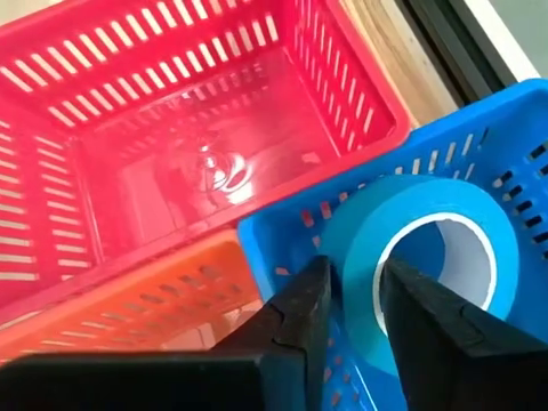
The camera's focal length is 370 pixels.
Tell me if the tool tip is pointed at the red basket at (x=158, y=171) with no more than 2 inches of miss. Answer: no
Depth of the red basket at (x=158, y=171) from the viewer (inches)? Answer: 7.2 inches
